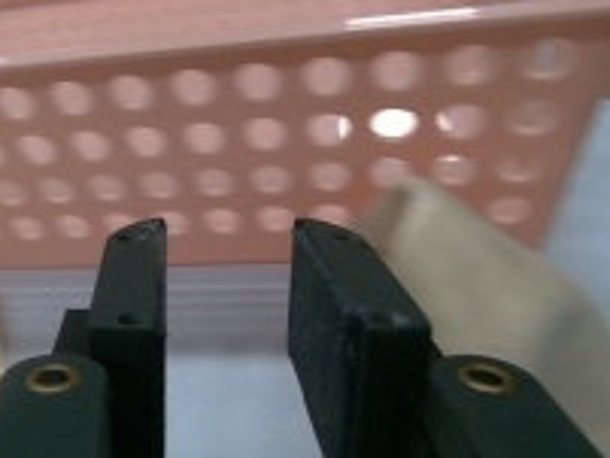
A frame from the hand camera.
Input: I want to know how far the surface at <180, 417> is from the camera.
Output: about 0.171 m
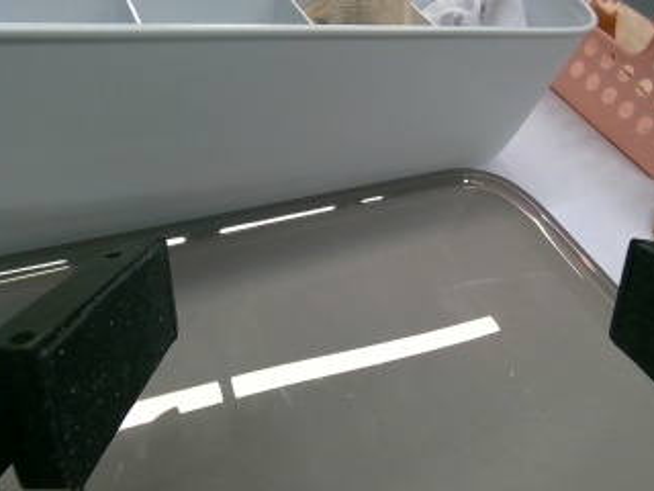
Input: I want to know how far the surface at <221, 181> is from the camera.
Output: about 0.149 m
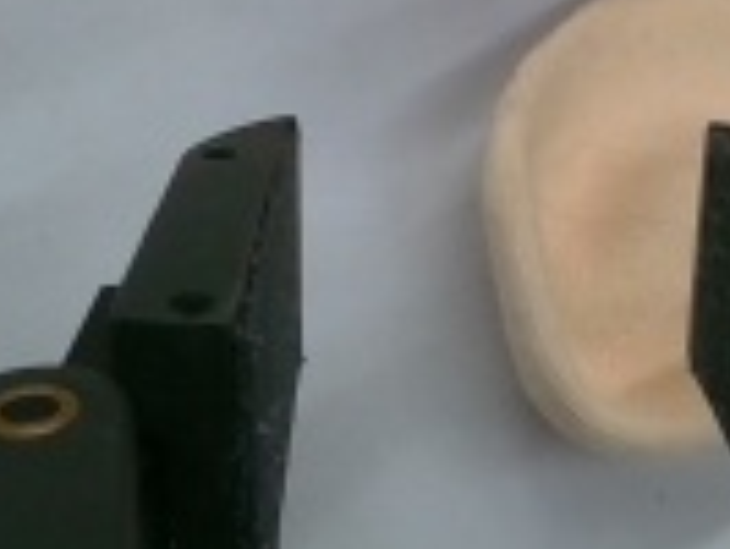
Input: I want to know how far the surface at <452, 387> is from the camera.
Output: about 0.141 m
